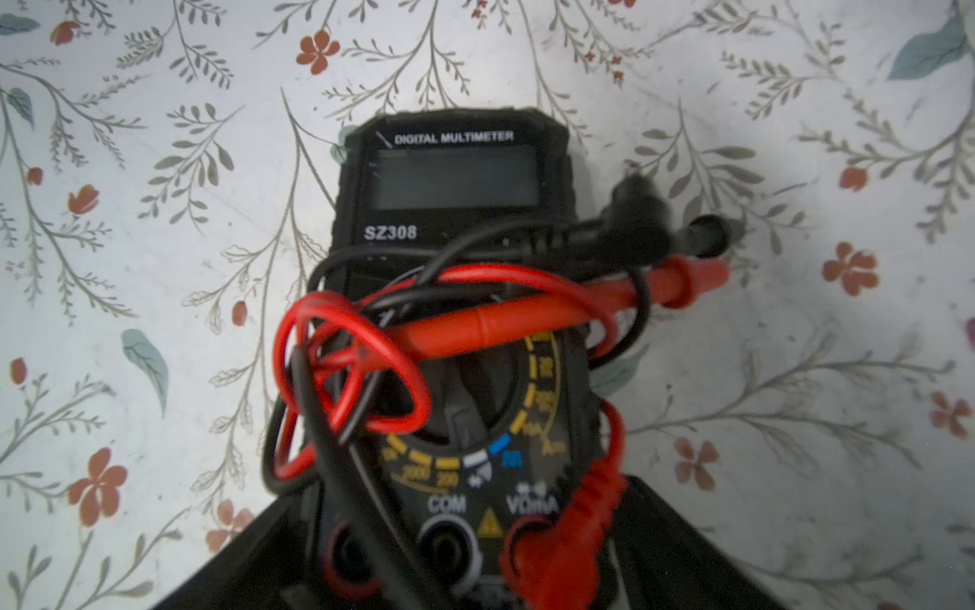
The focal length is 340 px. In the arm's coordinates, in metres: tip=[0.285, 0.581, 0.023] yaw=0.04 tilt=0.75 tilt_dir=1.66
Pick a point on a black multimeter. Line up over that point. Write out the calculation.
Black multimeter: at (448, 175)
Going straight down, the gripper lands at: (475, 496)
Gap right in the image ≈ -0.008 m
Gap up in the image ≈ 0.081 m
Image right, in the arm's axes = (cos(yaw), sin(yaw)) = (cos(0.04), sin(0.04)) = (0.999, 0.040)
Image up, in the arm's axes = (-sin(yaw), cos(yaw)) = (-0.040, 0.999)
Move = gap right * image right + gap up * image up = -0.008 * (0.999, 0.040) + 0.081 * (-0.040, 0.999) = (-0.011, 0.081) m
New position = tip + move = (0.285, 0.581) + (-0.011, 0.081) = (0.274, 0.662) m
Distance to move = sqrt((-0.011)^2 + 0.081^2) = 0.082 m
Lined up before the move (within 0.02 m)? 0.082 >= 0.02, so no
